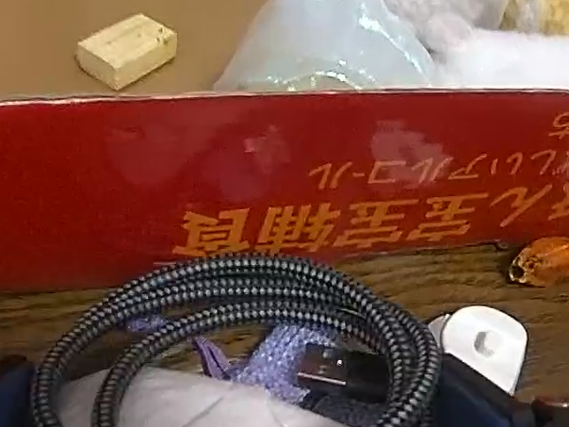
Does the red cardboard box @ column 10, row 176 need to be pushed right or left to be horizontally centred in the photo?
[a] left
[b] right
[b]
Could you work out how the pale plastic bag @ column 332, row 34 must move to reach the red cardboard box @ column 10, row 176, in terms of the camera's left/right, up/down and forward/back?
[a] left: 3.0 in; down: 1.6 in; back: 1.7 in
[b] right: 3.0 in; down: 1.6 in; back: 1.7 in
[c] left: 3.0 in; up: 1.6 in; back: 1.7 in
[d] right: 3.0 in; up: 1.6 in; back: 1.7 in
[a]
Where is the pale plastic bag @ column 332, row 34 relative to the small wooden block @ column 127, row 50 in the image, left or right?
[a] right
[b] left
[a]
Which vertical direction in the frame gets the small wooden block @ column 127, row 50 over to the red cardboard box @ column 10, row 176?
[a] down
[b] up
[a]
From the pale plastic bag @ column 332, row 34, which vertical direction in the image leads to the white clip @ column 480, row 338? Choose up or down.
[a] up
[b] down
[b]
With the camera as the reference point, is the small wooden block @ column 127, row 50 farther or closer than the red cardboard box @ column 10, row 176?
[a] farther
[b] closer
[a]
Across the image, toward the pale plastic bag @ column 332, row 34, which way does the white clip @ column 480, row 338 need to go? Left or right?
[a] right
[b] left
[b]
